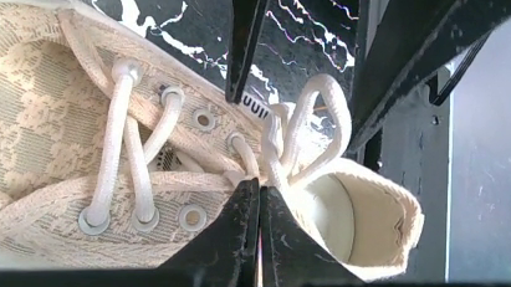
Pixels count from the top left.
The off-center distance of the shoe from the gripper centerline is 7.7cm to the left.
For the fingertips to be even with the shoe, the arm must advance 2.2cm.
